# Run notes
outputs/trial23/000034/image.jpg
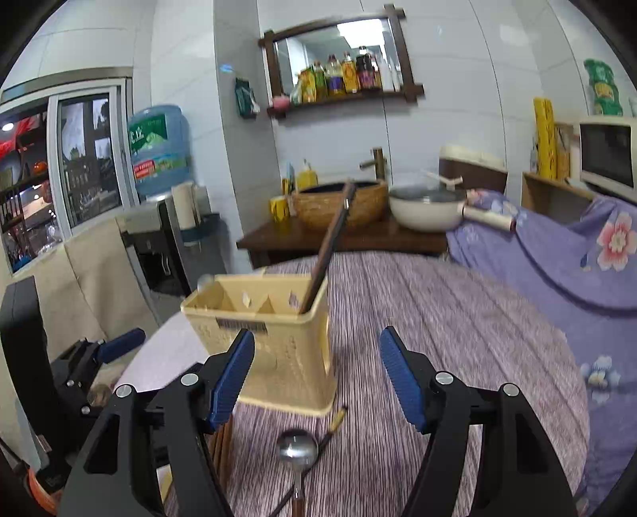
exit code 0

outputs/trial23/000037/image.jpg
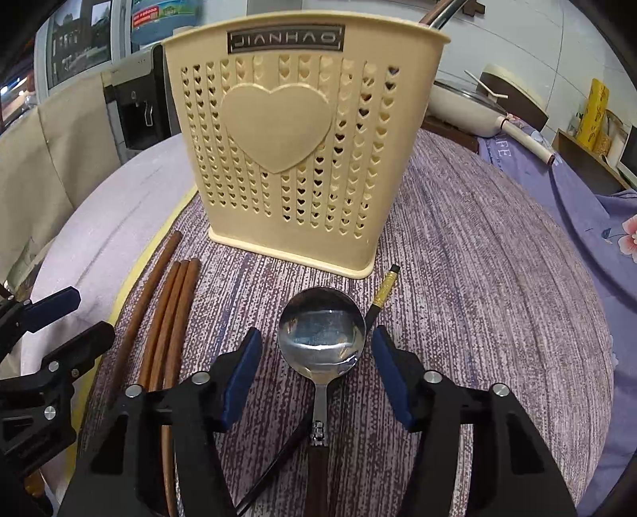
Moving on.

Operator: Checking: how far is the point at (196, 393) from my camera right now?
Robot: About 6.5 cm
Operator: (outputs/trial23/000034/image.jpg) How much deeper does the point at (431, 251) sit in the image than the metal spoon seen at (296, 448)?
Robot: About 51.3 cm
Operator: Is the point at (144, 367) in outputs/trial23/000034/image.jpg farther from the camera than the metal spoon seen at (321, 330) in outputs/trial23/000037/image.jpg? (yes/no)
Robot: Yes
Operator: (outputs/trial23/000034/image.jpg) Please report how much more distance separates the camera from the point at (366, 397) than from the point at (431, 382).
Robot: About 19.1 cm
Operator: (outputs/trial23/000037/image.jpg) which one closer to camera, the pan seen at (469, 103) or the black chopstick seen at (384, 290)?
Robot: The black chopstick
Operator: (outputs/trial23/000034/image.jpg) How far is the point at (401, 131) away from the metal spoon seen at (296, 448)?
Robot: About 117.7 cm
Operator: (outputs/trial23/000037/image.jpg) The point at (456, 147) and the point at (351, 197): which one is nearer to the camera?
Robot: The point at (351, 197)
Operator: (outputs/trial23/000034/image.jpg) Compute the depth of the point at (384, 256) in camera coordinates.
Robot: About 61.6 cm
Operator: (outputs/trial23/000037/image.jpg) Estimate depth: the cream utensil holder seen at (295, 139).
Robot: About 10.3 cm
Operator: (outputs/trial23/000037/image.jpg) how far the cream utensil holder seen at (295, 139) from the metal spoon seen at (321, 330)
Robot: About 9.1 cm
